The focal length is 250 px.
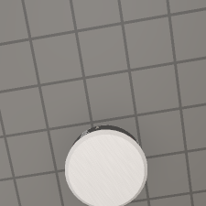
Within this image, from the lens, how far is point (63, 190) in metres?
0.287

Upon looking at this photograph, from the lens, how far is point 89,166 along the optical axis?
24.8cm

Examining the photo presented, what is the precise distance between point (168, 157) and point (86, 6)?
189mm

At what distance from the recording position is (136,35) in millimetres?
271

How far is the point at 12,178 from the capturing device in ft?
0.939

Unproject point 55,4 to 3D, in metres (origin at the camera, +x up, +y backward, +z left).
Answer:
(0.104, -0.269, 0.050)

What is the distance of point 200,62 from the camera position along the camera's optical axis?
27.3cm

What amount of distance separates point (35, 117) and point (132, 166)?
120mm

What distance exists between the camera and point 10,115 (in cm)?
28.0

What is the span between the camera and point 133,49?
272 millimetres

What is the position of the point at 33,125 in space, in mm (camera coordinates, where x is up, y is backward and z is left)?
(-26, -281, 79)

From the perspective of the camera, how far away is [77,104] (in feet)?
0.912

